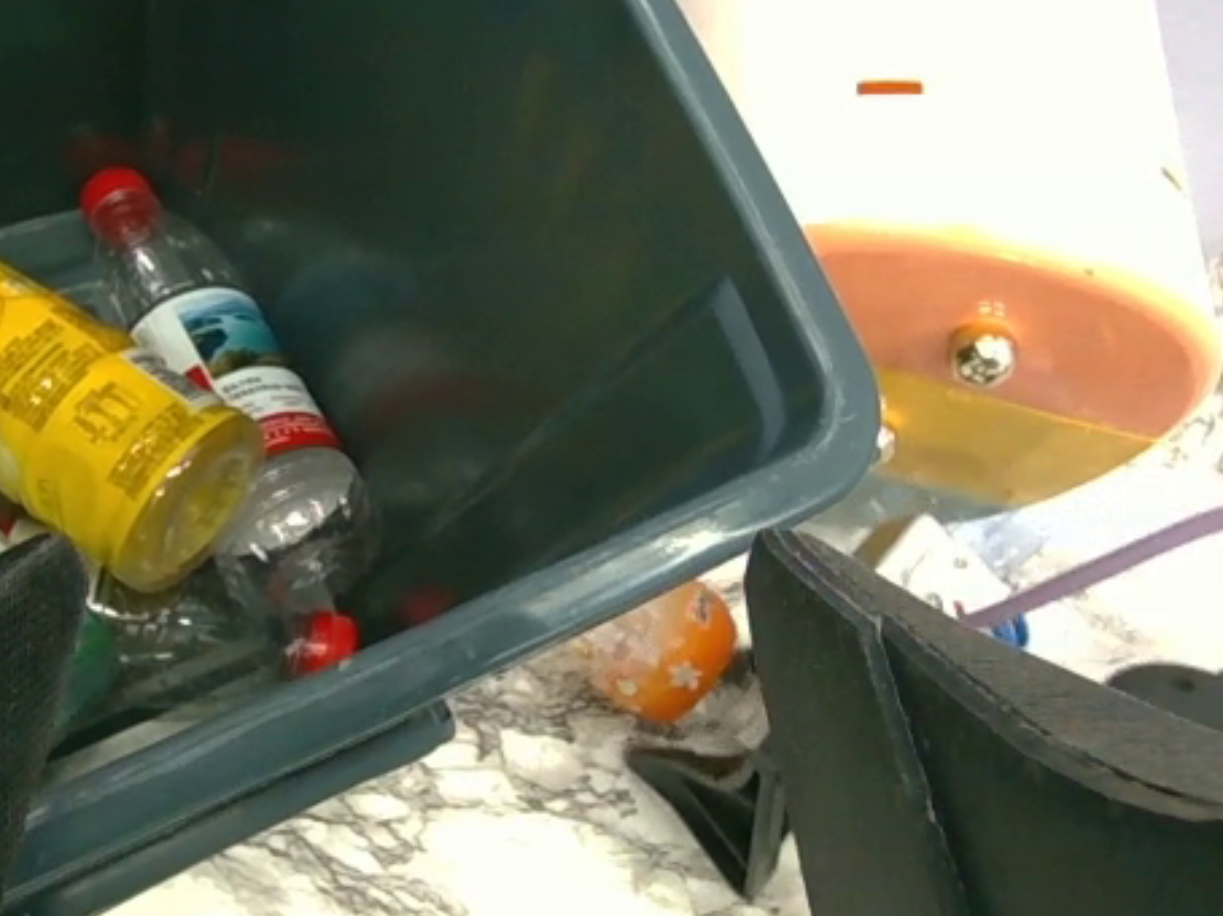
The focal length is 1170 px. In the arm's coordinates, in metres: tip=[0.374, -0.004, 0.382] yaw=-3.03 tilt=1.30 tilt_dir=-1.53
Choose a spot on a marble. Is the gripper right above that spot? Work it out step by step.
Marble: pixel (494, 901)
Going straight down, the gripper lands at: (215, 808)
Gap right in the picture ≈ 0.120 m
Gap up in the picture ≈ -0.036 m
Picture right, in the arm's axes = (cos(yaw), sin(yaw)) = (cos(-3.03), sin(-3.03)) = (-0.994, -0.111)
Picture up, in the arm's axes = (-sin(yaw), cos(yaw)) = (0.111, -0.994)
Move = gap right * picture right + gap up * picture up = 0.120 * (-0.994, -0.111) + (-0.036) * (0.111, -0.994) = (-0.123, 0.022) m
Target = tip + move = (0.374, -0.004) + (-0.123, 0.022) = (0.251, 0.018) m
Length of the move = sqrt((-0.123)^2 + 0.022^2) = 0.125 m
Lined up (within 0.02 m)? 0.125 >= 0.02, so no
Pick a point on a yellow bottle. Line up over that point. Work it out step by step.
Yellow bottle: pixel (119, 451)
Going straight down, the gripper lands at: (215, 808)
Gap right in the picture ≈ -0.046 m
Gap up in the picture ≈ 0.086 m
Picture right, in the arm's axes = (cos(yaw), sin(yaw)) = (cos(-3.03), sin(-3.03)) = (-0.994, -0.111)
Picture up, in the arm's axes = (-sin(yaw), cos(yaw)) = (0.111, -0.994)
Move = gap right * picture right + gap up * picture up = -0.046 * (-0.994, -0.111) + 0.086 * (0.111, -0.994) = (0.055, -0.080) m
Target = tip + move = (0.374, -0.004) + (0.055, -0.080) = (0.429, -0.084) m
Length of the move = sqrt(0.055^2 + (-0.080)^2) = 0.097 m
Lined up before the move (within 0.02 m)? 0.097 >= 0.02, so no
